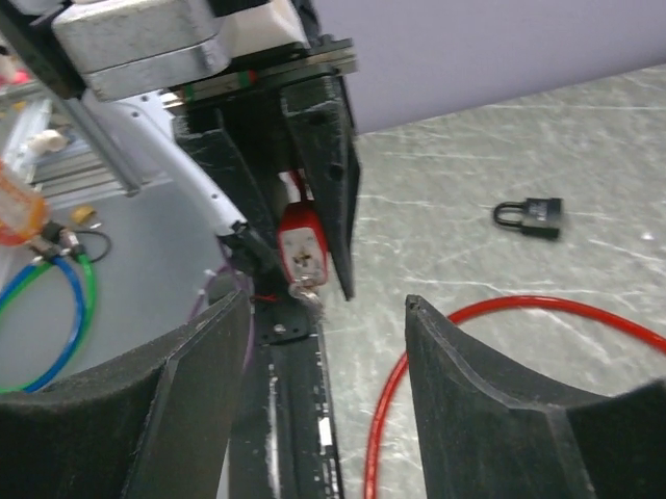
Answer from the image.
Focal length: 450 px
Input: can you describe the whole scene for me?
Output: two black gripper fingers reach in from the bottom edge over a pale grey surface, with a dark padlock and a curved red cable or hose lying on it. at the upper left, another black gripper-like mechanism has a small red object between its fingers. blue and green tubes or cables and some blurry clutter are off to the left.
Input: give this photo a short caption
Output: a robot workspace with a dark padlock and a red cable on a grey surface.
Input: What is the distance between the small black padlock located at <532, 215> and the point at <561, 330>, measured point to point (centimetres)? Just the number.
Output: 16
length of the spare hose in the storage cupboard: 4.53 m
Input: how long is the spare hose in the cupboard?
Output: 4.53 m
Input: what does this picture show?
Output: a close-up view from a gripper of a grey work surface with a dark padlock, a red cable or hose, and another black mechanism next to a small red object.
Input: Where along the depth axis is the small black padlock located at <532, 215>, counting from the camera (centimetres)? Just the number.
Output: 59
